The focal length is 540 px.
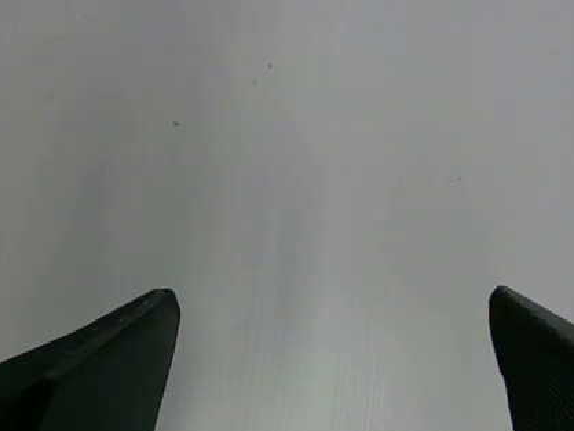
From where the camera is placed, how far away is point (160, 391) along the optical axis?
0.458 feet

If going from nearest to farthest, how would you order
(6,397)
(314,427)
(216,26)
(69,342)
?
(6,397)
(69,342)
(314,427)
(216,26)

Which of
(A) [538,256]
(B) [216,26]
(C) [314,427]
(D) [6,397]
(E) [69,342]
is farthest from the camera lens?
(A) [538,256]

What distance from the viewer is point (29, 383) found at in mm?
87

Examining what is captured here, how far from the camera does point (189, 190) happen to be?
14.66 inches

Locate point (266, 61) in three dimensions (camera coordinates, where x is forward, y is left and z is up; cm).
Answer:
(40.0, 1.5, 11.3)

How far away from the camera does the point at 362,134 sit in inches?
16.09

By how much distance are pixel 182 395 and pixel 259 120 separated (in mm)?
196

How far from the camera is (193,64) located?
38.7cm

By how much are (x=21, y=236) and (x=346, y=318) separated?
220 mm

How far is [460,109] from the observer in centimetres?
43.2

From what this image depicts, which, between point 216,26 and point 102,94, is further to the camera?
point 216,26

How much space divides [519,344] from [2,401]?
0.102 meters

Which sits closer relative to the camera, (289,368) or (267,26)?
(289,368)

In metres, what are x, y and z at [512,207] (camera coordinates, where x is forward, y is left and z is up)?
(0.430, -0.186, 0.007)

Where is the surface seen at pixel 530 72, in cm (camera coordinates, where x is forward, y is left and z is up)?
(45.4, -21.1, 12.4)

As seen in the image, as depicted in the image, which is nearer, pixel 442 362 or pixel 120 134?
pixel 120 134

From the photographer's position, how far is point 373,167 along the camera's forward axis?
1.334 feet

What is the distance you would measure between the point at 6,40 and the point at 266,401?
0.291 m

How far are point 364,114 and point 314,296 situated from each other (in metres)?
0.143

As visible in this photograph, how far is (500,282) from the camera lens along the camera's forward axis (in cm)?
41.6

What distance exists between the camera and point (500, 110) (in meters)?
0.441

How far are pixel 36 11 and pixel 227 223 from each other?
18.7 centimetres
